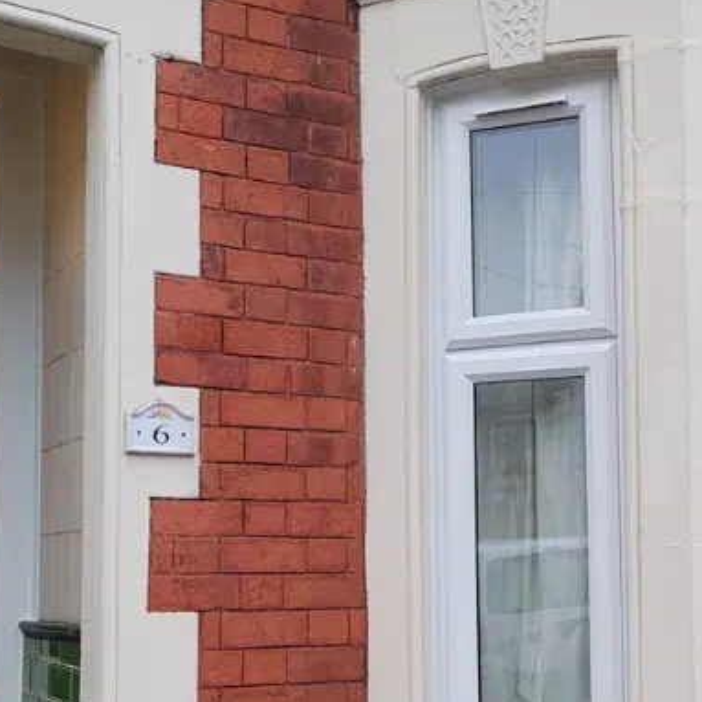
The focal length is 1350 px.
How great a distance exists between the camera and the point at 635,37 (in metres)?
3.52

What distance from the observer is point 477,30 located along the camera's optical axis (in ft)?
12.1

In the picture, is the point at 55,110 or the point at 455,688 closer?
the point at 455,688

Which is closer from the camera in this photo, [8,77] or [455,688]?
[455,688]

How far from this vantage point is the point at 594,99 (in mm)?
3642

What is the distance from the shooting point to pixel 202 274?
3.57 m

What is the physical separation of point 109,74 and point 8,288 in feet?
3.40

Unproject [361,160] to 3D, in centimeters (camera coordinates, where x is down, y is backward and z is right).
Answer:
(-52, -381, 3)

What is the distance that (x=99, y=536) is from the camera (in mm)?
3394

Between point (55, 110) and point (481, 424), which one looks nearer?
point (481, 424)

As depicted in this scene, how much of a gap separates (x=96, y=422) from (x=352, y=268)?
82 cm

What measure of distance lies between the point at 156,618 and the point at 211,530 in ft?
0.87

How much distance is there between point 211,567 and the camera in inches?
136

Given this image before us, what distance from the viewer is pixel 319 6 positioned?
3830mm

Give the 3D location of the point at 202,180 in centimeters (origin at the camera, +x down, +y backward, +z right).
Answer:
(-44, -361, -38)

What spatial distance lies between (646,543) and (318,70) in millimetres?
1565

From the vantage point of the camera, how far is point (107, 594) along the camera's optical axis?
3.35 meters

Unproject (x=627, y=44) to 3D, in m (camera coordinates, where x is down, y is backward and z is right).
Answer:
(-0.78, -3.52, 0.71)

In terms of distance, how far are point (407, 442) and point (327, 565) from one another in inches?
15.5

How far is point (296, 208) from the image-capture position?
146 inches

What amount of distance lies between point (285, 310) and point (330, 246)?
0.76 feet
